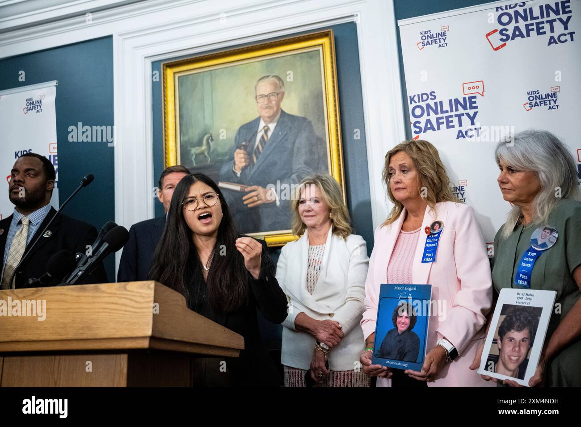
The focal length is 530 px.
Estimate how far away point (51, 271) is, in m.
2.070
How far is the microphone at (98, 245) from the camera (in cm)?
208.6
